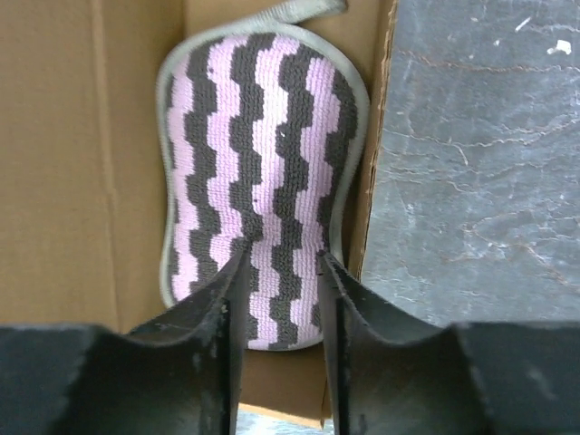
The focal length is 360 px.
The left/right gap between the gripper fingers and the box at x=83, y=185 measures three inches left.
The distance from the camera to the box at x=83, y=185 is five inches.
